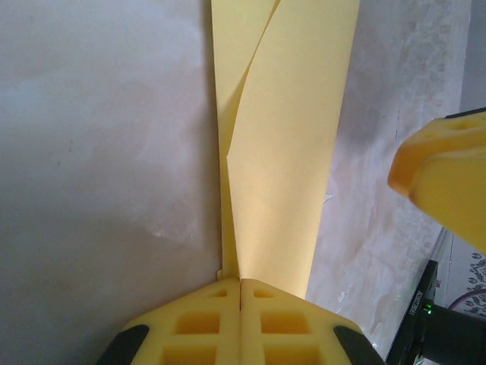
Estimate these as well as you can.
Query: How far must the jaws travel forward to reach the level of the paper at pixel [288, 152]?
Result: Close to 2.9cm.
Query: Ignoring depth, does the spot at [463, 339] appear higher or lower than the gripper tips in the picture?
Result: The spot at [463, 339] is lower in the picture.
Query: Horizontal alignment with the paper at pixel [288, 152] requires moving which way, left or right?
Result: For the paper at pixel [288, 152], it's right.
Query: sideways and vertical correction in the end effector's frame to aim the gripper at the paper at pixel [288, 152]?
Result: It's 1.7cm to the right and 3.6cm up in the gripper's frame.
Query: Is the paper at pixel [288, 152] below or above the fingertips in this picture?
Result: The paper at pixel [288, 152] appears above the fingertips in the picture.
